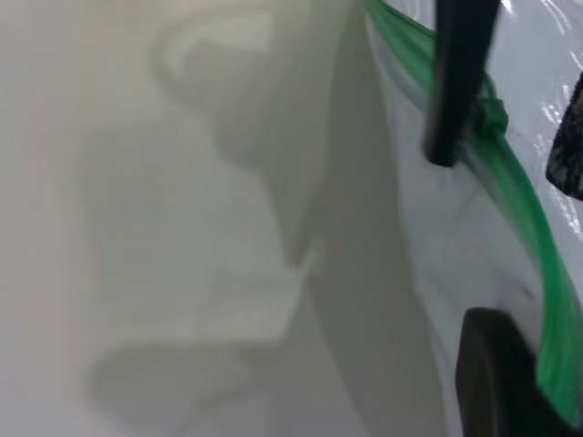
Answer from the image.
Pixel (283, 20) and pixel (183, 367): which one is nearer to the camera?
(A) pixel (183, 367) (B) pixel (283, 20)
(A) pixel (183, 367)
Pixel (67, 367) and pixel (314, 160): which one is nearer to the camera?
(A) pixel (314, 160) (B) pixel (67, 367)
(B) pixel (67, 367)
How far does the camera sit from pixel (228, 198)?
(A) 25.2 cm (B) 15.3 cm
(A) 25.2 cm
